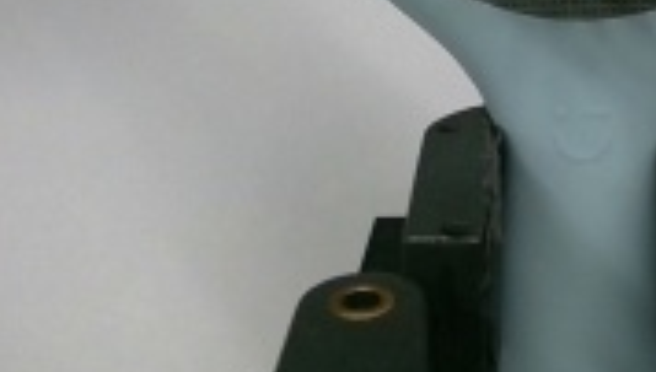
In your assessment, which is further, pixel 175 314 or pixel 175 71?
pixel 175 71

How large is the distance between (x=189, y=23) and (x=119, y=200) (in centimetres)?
7.8

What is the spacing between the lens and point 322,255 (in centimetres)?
22.6

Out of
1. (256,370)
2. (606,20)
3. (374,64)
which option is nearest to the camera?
(606,20)

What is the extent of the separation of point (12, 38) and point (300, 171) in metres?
0.124

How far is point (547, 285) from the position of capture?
0.082 meters

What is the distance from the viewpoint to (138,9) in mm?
307

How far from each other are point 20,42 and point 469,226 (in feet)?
0.872

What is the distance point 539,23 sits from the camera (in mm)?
78

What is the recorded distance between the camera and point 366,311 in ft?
0.227

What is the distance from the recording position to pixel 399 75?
0.871 feet

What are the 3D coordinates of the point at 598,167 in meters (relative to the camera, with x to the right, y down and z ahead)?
(0.028, -0.002, 0.079)

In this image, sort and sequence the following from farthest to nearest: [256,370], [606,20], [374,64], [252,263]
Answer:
[374,64], [252,263], [256,370], [606,20]

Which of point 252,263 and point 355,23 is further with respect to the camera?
point 355,23

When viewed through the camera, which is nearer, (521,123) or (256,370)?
(521,123)

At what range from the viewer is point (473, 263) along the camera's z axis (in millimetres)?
69

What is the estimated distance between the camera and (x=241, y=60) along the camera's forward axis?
0.281m

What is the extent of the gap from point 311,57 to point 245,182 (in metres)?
0.055

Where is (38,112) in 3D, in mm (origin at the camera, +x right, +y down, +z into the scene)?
(-89, -24, 279)

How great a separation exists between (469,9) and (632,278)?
33 mm

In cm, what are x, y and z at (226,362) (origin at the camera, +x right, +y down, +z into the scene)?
(-2.3, 4.3, 21.1)

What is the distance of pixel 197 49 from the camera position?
0.945ft
